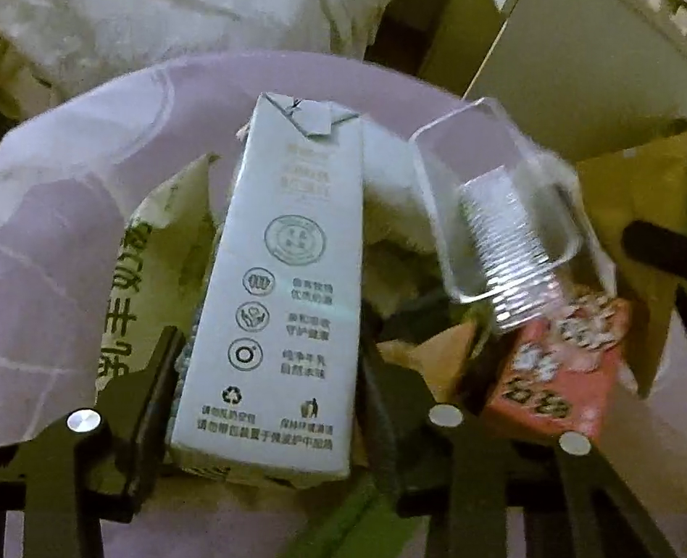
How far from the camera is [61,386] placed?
140 mm

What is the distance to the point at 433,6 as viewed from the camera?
1570 mm

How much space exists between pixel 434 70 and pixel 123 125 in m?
1.390

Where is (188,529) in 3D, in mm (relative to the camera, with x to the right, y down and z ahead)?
(-50, 92, 135)

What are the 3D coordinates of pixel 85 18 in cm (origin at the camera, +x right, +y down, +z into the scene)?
(-28.6, -29.4, 38.1)

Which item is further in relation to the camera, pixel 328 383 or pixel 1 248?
pixel 1 248

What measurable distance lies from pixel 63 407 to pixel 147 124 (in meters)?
0.163

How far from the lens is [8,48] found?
1.286 feet

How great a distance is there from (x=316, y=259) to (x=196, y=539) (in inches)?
4.36

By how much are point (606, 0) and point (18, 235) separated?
858 millimetres

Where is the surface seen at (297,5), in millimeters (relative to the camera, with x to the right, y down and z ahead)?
(-52, -378, 536)

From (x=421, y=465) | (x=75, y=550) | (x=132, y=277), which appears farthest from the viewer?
(x=132, y=277)

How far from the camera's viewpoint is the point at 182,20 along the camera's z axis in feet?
1.350

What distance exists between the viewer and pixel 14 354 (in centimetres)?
13.5

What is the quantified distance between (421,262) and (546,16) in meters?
0.679

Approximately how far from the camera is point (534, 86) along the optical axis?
731 millimetres

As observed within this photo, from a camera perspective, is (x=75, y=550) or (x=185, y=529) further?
(x=185, y=529)

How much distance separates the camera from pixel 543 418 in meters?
0.148

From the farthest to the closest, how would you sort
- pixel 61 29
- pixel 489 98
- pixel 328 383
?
pixel 489 98 → pixel 61 29 → pixel 328 383

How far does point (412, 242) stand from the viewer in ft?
0.684

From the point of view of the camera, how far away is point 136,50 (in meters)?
0.387

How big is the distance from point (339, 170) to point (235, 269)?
0.151 feet

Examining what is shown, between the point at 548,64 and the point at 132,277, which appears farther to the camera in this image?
the point at 548,64
